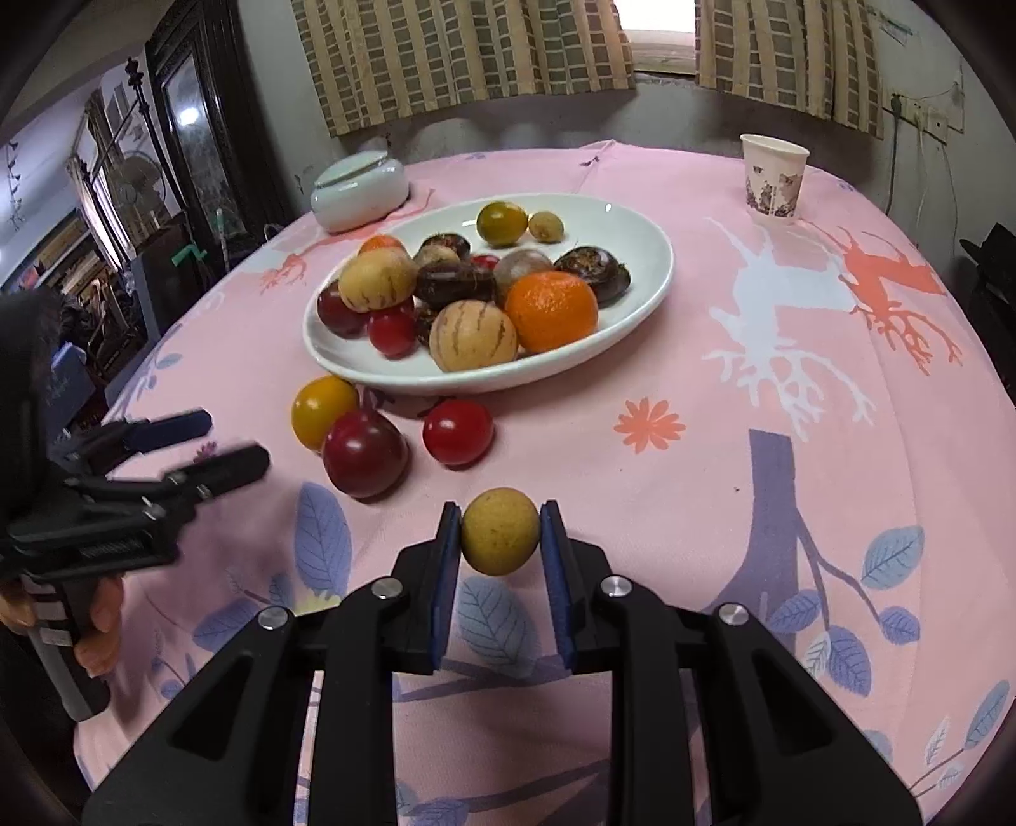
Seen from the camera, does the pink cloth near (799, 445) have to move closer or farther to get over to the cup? farther
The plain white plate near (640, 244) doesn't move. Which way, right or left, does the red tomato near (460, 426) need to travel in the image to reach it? right
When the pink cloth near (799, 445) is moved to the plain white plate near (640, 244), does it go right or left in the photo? left
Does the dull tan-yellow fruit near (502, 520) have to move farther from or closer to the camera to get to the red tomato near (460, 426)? farther
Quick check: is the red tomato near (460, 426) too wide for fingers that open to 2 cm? Yes.
